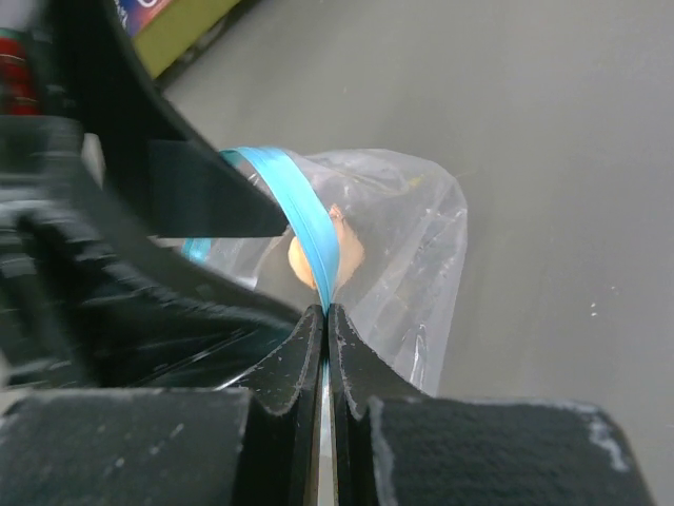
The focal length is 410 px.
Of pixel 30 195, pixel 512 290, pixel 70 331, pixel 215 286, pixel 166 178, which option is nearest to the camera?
pixel 30 195

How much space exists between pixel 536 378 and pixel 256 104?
28.8 cm

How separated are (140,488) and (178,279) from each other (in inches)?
3.02

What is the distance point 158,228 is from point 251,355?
0.246 ft

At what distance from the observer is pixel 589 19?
11.16 inches

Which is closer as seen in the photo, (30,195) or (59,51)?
(30,195)

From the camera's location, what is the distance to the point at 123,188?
16.2 cm

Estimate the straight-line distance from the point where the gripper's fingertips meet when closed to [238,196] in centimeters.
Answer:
6.9

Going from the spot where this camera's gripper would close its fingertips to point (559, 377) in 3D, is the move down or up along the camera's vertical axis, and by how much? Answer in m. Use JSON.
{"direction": "down", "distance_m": 0.048}

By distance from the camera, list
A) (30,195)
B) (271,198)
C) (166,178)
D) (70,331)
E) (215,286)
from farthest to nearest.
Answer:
(271,198) > (166,178) > (215,286) > (70,331) > (30,195)

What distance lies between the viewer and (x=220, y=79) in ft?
1.185

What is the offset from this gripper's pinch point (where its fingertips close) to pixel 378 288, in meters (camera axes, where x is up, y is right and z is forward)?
(0.000, 0.030, 0.111)

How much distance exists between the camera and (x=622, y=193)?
0.247 meters

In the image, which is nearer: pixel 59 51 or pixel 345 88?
pixel 59 51

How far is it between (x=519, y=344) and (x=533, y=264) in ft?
0.162

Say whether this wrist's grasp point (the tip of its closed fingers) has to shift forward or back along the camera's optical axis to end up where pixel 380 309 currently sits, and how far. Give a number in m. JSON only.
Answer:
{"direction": "forward", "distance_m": 0.107}

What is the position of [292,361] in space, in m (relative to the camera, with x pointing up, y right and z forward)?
(-0.024, -0.010, 0.094)

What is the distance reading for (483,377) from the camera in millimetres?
241

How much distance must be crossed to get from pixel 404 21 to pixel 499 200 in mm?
169

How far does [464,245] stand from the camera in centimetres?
26.4

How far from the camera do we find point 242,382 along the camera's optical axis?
0.080 m

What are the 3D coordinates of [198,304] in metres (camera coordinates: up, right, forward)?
(-0.012, -0.035, 0.105)

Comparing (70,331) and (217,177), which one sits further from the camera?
(217,177)

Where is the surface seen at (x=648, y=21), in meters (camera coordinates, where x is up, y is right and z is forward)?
(0.156, 0.207, 0.272)

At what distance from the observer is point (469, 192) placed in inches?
10.76

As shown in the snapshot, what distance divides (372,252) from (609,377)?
0.151m

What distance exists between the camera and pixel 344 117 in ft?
1.035
